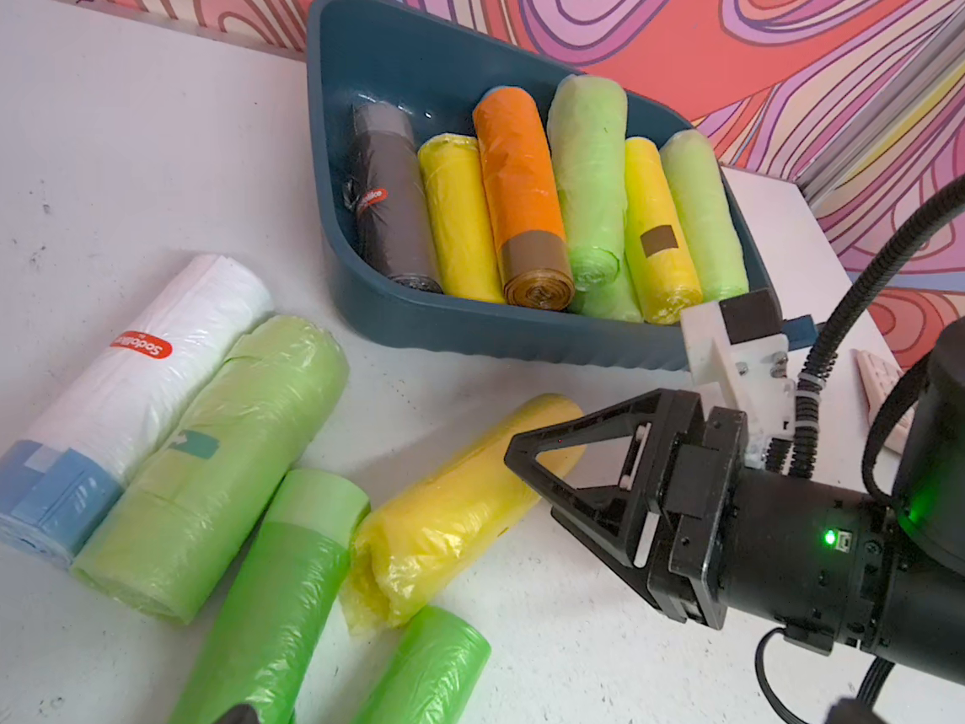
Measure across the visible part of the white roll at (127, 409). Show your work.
Physical size ≈ 4.1 cm
Opposite edges: (82, 373), (162, 437)
Size in the image = sqrt((162 - 82)^2 + (437 - 373)^2) = 102 px
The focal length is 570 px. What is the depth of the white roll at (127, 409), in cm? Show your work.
Depth = focal length * physical size / size in the image = 570 * 4.1 / 102 = 22.9 cm
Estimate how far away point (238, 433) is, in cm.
24.5
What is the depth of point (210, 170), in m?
0.356
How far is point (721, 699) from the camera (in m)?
0.354
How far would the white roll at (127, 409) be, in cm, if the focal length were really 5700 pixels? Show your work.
Depth = focal length * physical size / size in the image = 5700 * 4.1 / 102 = 229.1 cm
